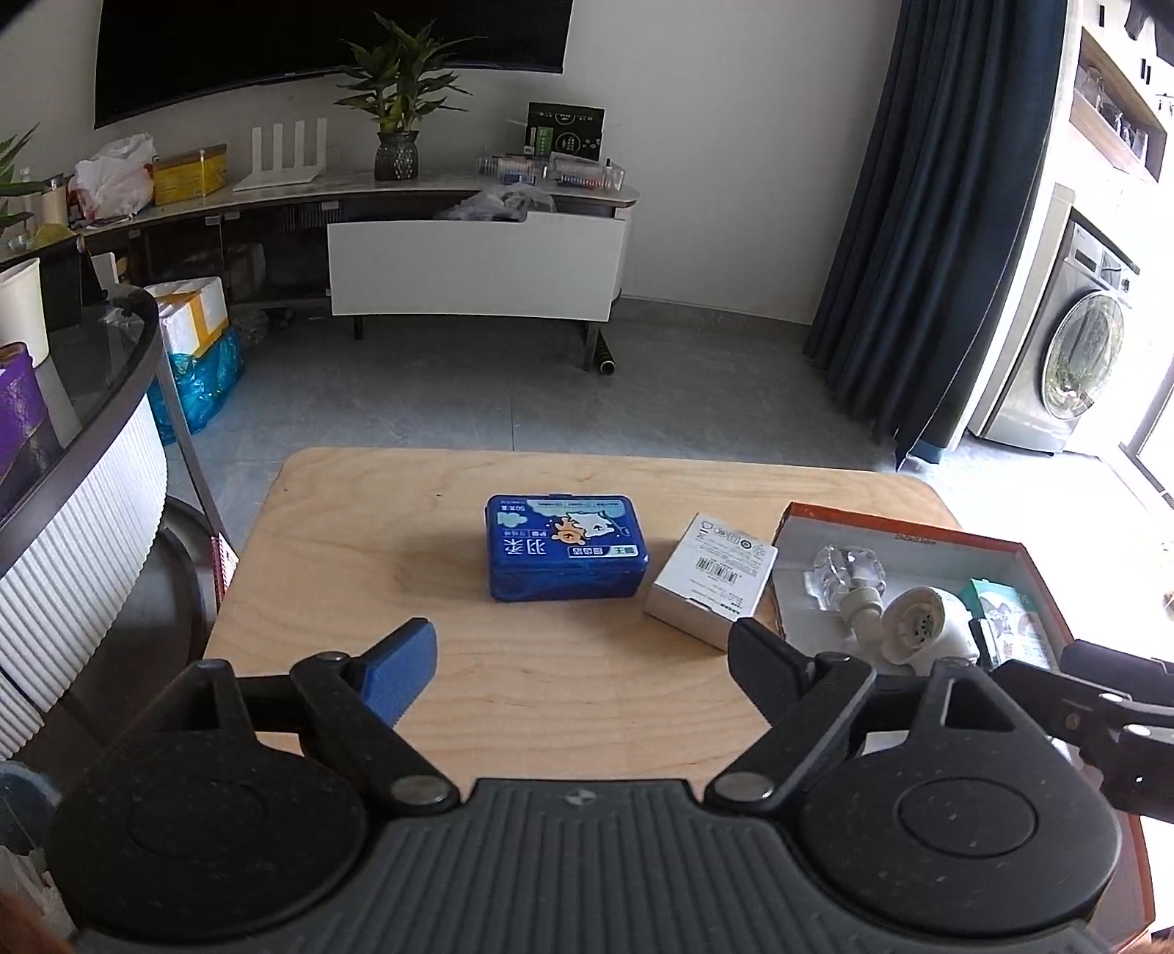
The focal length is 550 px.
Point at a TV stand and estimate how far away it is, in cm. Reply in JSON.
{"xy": [469, 243], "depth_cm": 95.3}
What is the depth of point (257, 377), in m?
1.116
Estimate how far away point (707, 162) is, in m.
1.250
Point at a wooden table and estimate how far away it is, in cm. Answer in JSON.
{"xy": [557, 690], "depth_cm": 26.1}
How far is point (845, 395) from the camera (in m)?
1.324
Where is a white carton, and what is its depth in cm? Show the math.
Position in the image: (712, 579)
Edges: (668, 559), (759, 603)
Size in pixels = sqrt((759 - 668)^2 + (603 - 559)^2) = 101 px
True size: about 5.7 cm
Distance = focal length * true size / size in pixels = 550 * 5.7 / 101 = 31.0 cm
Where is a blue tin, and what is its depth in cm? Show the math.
Position in the image: (565, 547)
Edges: (487, 548), (644, 543)
Size in pixels = sqrt((644 - 487)^2 + (548 - 543)^2) = 157 px
True size: about 8.6 cm
Distance = focal length * true size / size in pixels = 550 * 8.6 / 157 = 30.1 cm
